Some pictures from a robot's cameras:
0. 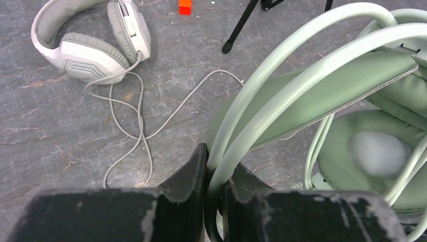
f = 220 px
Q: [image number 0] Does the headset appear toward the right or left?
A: Left
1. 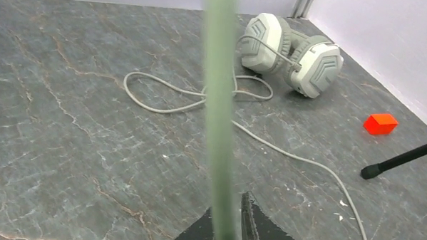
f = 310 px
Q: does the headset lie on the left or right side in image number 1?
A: Right
